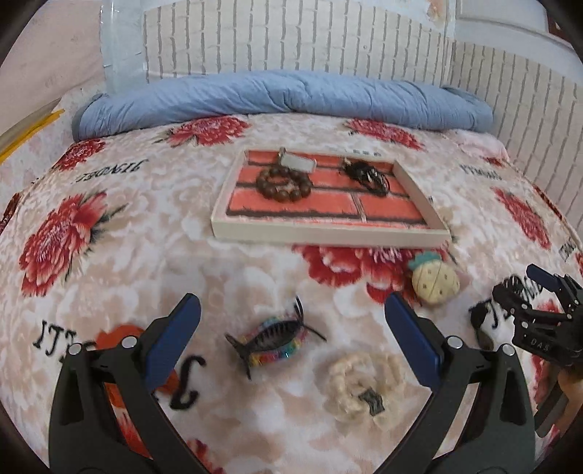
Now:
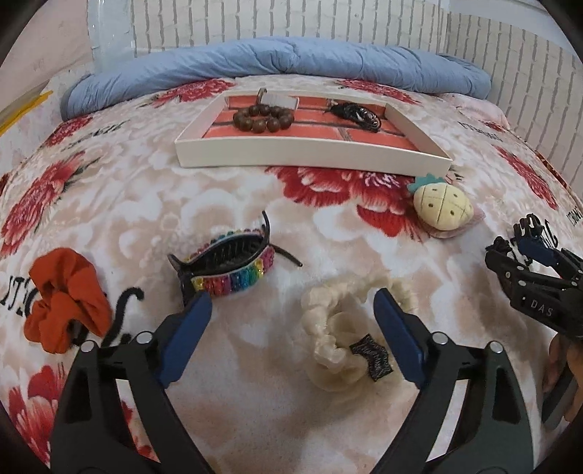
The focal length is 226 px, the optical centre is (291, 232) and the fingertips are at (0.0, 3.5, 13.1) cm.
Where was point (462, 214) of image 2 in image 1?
[449, 292]
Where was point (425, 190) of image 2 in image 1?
[422, 272]
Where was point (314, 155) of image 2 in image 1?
[332, 238]
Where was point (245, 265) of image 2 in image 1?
[287, 342]
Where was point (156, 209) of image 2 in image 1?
[201, 284]
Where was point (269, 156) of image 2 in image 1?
[294, 237]
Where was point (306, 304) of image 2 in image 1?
[333, 373]
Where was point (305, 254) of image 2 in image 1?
[328, 330]
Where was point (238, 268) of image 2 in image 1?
[283, 345]
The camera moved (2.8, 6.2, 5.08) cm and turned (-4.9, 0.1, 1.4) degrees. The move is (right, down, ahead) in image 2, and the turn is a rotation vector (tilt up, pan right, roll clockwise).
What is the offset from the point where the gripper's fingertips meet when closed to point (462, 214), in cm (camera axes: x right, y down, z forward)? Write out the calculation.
In image 1: (449, 292)
Lens distortion: too large to triangulate
Estimated depth ≈ 15.8 cm
Right of the camera ≈ 15.3 cm
Down from the camera ≈ -1.6 cm
From the fingertips = (right, down, depth) - fingertips = (15.3, -1.6, 15.8) - (0.0, 3.5, 13.1) = (15.3, -5.1, 2.7) cm
If I closed now, would that point be between the fingertips? no
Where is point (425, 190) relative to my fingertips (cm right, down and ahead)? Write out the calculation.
In image 1: (422, 272)
Lens distortion: too large to triangulate
Estimated depth ≈ 18.1 cm
Right of the camera ≈ 12.5 cm
Down from the camera ≈ -3.9 cm
From the fingertips = (right, down, depth) - fingertips = (12.5, -3.9, 18.1) - (0.0, 3.5, 13.1) = (12.5, -7.4, 5.0) cm
If I closed now, would that point be between the fingertips? no
